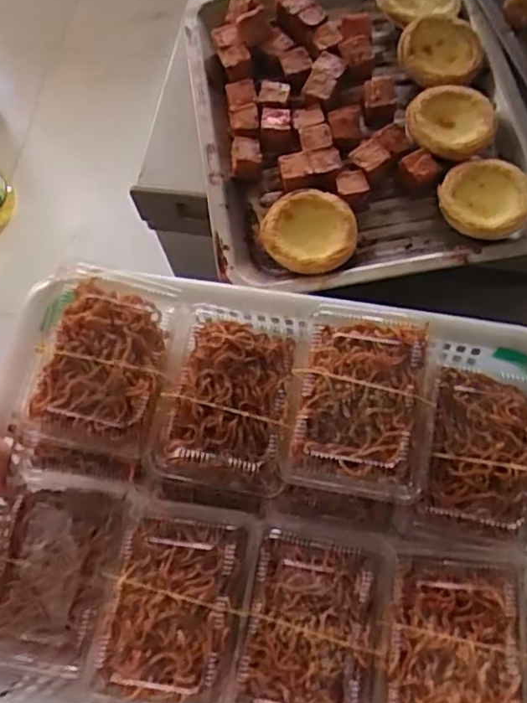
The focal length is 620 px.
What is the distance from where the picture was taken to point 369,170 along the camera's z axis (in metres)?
0.49

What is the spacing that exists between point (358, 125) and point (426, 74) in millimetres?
75

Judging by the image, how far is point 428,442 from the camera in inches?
15.17

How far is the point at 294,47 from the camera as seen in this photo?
1.758ft

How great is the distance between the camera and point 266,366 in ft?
1.38

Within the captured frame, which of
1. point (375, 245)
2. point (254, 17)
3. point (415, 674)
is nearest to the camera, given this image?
point (415, 674)

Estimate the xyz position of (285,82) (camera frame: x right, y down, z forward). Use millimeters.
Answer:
(19, -232, 526)

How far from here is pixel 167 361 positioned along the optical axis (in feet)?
1.34

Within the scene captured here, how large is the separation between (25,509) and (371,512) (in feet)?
0.76

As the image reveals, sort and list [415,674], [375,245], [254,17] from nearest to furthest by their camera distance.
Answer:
[415,674], [375,245], [254,17]

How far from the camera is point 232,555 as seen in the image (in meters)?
0.39

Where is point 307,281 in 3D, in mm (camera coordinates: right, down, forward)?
(33, -53, 461)

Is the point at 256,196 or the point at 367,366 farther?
the point at 256,196

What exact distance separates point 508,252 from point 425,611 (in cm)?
26.0

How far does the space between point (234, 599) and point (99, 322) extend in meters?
0.19

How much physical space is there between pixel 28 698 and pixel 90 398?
0.18 m

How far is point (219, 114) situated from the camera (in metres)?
0.52

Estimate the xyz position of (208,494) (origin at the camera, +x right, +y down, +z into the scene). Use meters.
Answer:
(-0.038, 0.098, 0.432)

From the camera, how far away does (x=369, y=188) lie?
491 millimetres

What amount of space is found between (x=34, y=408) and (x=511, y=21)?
52.1 centimetres

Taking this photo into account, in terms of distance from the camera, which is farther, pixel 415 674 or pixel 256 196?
pixel 256 196

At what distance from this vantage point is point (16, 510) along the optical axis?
42.7 centimetres

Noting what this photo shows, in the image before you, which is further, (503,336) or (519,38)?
(519,38)
